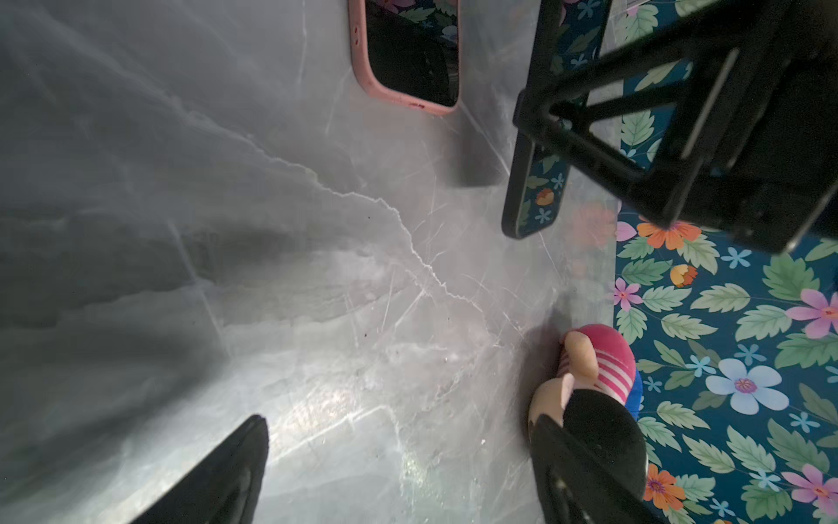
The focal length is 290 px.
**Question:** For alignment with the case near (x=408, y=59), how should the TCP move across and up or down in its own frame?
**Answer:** 0.5cm right and 10.9cm up

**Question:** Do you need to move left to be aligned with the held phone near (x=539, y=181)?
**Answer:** nope

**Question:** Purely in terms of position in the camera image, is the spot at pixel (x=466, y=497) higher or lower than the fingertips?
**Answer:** lower

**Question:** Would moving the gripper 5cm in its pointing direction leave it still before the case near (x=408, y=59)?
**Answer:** yep

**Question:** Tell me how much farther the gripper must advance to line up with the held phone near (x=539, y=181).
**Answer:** about 12.5cm

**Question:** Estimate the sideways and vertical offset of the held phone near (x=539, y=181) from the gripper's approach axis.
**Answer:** 8.9cm right and 4.9cm up

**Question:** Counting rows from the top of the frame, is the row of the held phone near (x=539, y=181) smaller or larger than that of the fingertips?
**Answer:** smaller

